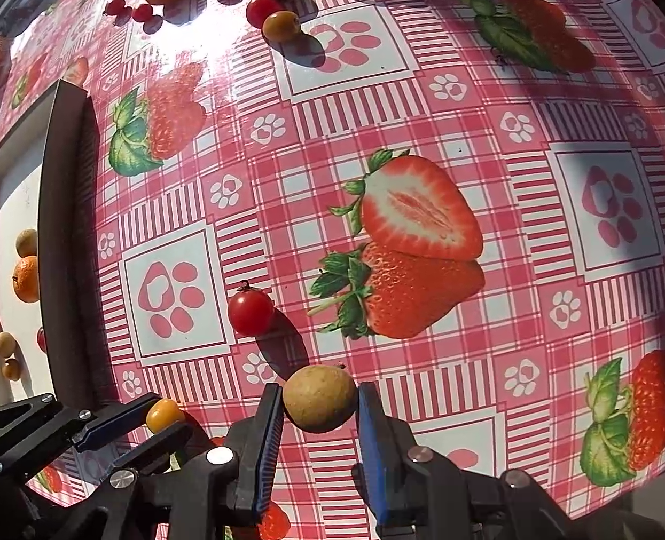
point (485, 503) vs the yellow-orange tomato seen at (163, 415) nearer ... point (485, 503)
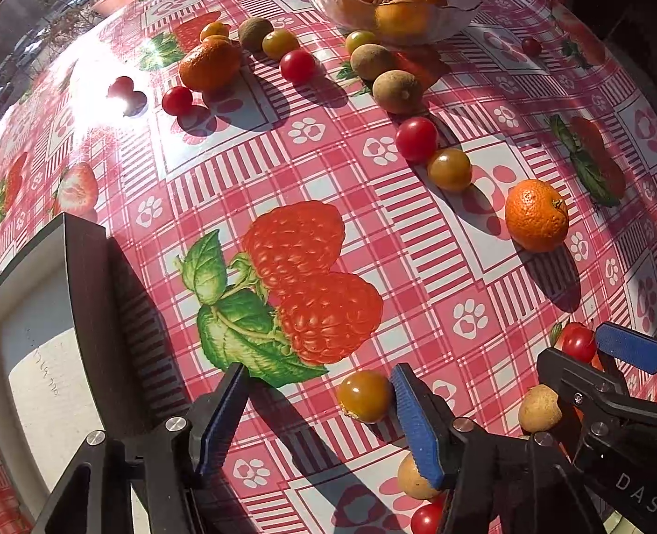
the yellow-orange cherry tomato seen at (364, 395) vs point (465, 149) nearer ... the yellow-orange cherry tomato seen at (364, 395)
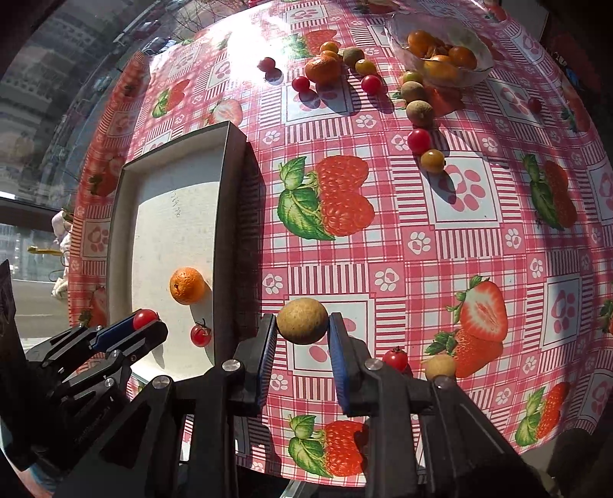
the red tomato seen at (395, 357) vs the tray seen at (172, 229) nearer ... the red tomato
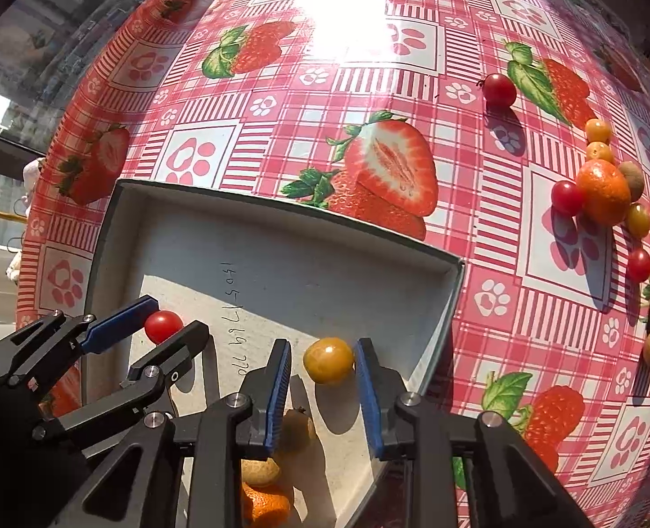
point (288, 67) vs the box seen at (282, 259) nearer ... the box seen at (282, 259)
